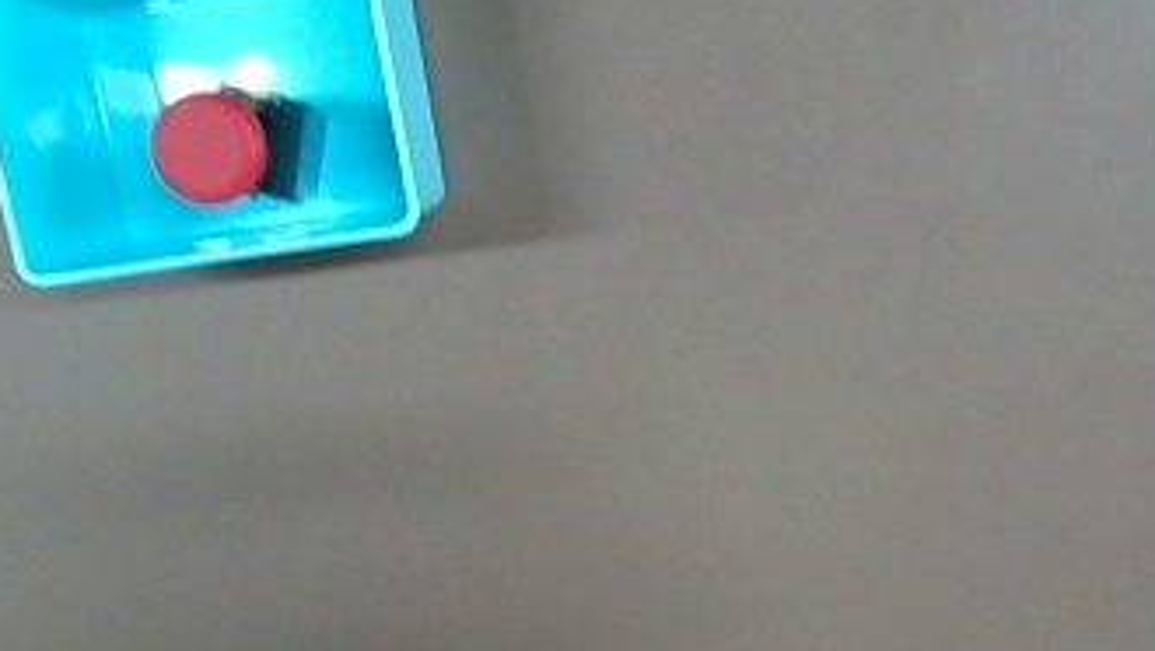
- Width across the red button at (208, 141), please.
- 0.038 m
